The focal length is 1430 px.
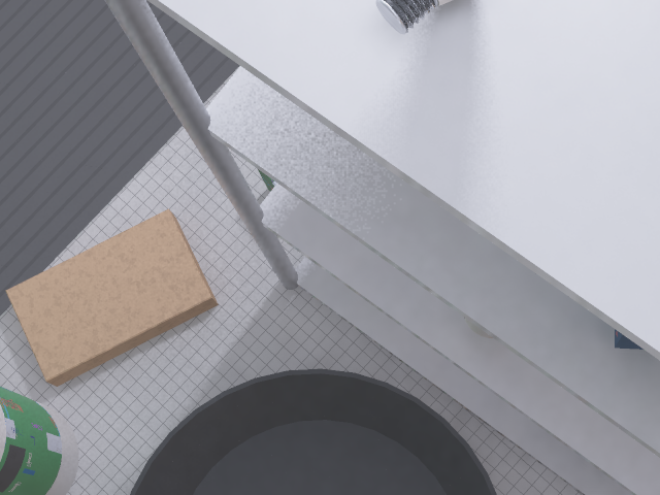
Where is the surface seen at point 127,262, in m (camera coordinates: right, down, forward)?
(-0.131, 0.010, 0.931)

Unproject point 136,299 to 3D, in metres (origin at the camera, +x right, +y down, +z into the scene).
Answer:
(-0.124, 0.034, 0.925)

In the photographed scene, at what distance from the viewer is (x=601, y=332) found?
0.582 m

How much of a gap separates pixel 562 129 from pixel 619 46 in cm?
3.2

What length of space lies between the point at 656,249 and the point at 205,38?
0.513 ft

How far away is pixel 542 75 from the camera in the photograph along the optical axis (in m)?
0.438

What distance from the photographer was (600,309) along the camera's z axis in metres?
0.420

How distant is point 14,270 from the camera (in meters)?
1.684

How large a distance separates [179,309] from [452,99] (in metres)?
0.507

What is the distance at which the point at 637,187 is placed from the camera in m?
0.427

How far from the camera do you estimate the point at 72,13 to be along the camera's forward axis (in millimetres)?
1752

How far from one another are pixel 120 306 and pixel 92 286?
0.023m

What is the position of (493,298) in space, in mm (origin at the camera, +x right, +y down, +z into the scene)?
(67, 21, 589)

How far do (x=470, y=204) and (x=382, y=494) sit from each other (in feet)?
1.646

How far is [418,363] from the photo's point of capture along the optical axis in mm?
914

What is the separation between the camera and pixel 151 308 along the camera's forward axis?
3.026 ft

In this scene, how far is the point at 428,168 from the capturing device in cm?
43.5
